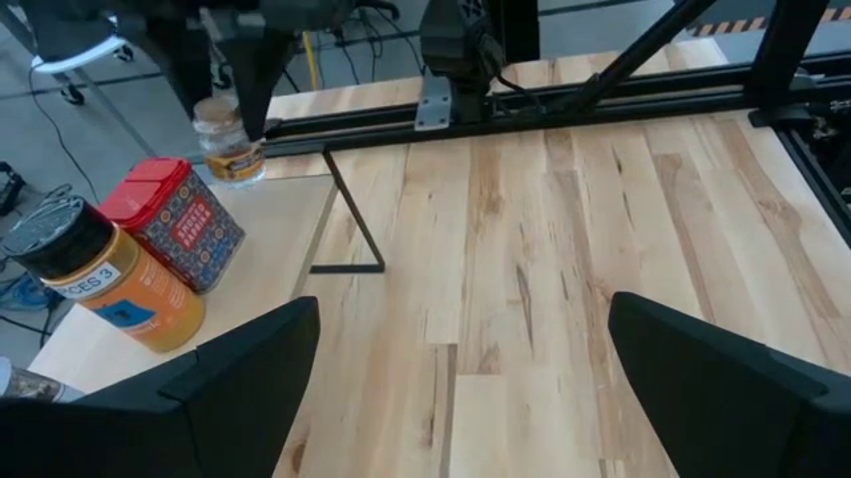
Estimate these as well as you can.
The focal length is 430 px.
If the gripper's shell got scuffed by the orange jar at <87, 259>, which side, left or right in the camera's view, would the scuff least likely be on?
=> Right.
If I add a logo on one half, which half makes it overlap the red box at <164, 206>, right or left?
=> Left.
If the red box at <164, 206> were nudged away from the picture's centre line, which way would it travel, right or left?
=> Left.
